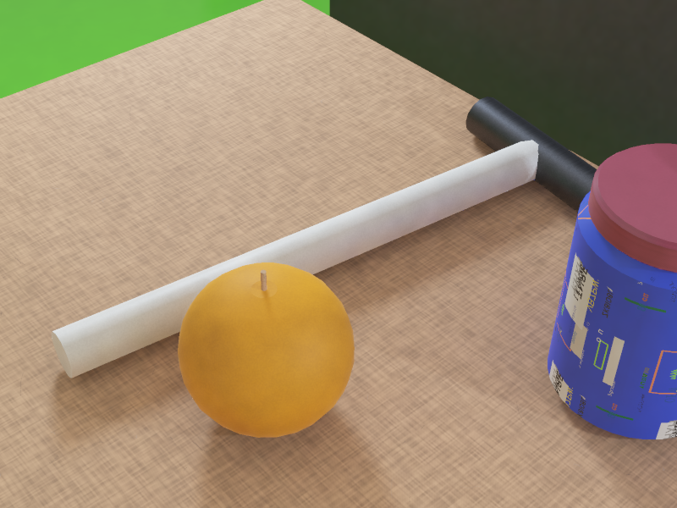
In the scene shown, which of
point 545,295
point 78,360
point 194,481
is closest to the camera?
point 194,481

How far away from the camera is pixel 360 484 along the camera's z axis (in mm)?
465

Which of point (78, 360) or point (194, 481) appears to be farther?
point (78, 360)

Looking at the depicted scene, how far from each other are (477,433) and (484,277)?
11.2 cm

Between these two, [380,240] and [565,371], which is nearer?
[565,371]

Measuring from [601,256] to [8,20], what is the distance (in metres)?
1.926

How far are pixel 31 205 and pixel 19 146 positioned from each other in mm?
66

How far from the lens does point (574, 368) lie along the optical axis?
1.571ft

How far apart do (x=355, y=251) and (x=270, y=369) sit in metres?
0.148

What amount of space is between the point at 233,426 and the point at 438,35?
17.43 inches

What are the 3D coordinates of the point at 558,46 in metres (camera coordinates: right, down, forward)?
(0.152, -0.144, 0.714)

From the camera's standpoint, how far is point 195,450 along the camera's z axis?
47.8 cm

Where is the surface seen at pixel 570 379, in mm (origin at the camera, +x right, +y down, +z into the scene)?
(109, 59, 484)

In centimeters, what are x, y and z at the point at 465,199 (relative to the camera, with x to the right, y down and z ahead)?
(7.4, -3.2, 60.1)

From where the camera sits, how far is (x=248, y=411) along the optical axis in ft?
1.458

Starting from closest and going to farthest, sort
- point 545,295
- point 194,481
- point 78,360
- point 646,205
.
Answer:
point 646,205
point 194,481
point 78,360
point 545,295

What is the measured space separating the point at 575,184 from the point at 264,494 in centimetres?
26.9

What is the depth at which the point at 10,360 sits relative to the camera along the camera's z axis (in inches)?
20.47

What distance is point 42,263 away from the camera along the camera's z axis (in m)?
0.576

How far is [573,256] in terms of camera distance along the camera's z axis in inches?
18.14

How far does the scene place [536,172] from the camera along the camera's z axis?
2.053 ft

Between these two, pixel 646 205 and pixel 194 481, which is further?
pixel 194 481

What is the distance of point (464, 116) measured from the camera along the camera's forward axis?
2.286 feet
